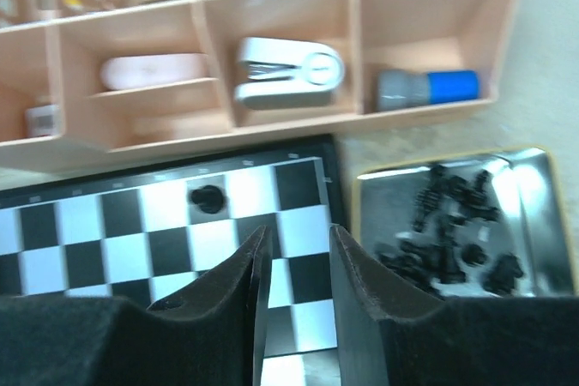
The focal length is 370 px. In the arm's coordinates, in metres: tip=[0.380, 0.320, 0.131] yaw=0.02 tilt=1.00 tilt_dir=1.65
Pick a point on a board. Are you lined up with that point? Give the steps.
Board: at (104, 234)
Where the gripper would land if it went straight down: (316, 233)
Error right in the picture ≈ -0.149 m
Error up in the picture ≈ 0.000 m
Picture right, in the arm's axes = (cos(yaw), sin(yaw)) = (cos(0.02), sin(0.02)) = (1.000, 0.020)
Picture up, in the arm's axes = (-sin(yaw), cos(yaw)) = (-0.020, 1.000)
Move = error right × picture right + error up × picture up = -0.149 × (1.000, 0.020) + 0.000 × (-0.020, 1.000) = (-0.149, -0.003) m
New position = tip + move = (0.380, 0.320) + (-0.149, -0.003) = (0.231, 0.317) m
Length of the move = √((-0.149)² + (-0.003)²) = 0.149 m
Lined up (within 0.02 m)? 0.149 ≥ 0.02, so no
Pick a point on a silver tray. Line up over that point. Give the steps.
Silver tray: at (526, 234)
Where the gripper would land if it went straight down: (316, 233)
Error right in the picture ≈ 0.142 m
Error up in the picture ≈ -0.001 m
Picture right, in the arm's axes = (cos(yaw), sin(yaw)) = (cos(0.02), sin(0.02)) = (1.000, 0.020)
Picture up, in the arm's axes = (-sin(yaw), cos(yaw)) = (-0.020, 1.000)
Move = error right × picture right + error up × picture up = 0.142 × (1.000, 0.020) + (-0.001) × (-0.020, 1.000) = (0.142, 0.002) m
New position = tip + move = (0.380, 0.320) + (0.142, 0.002) = (0.522, 0.322) m
Length of the move = √(0.142² + 0.002²) = 0.142 m
Lined up to begin with (within 0.02 m)? 0.142 ≥ 0.02, so no
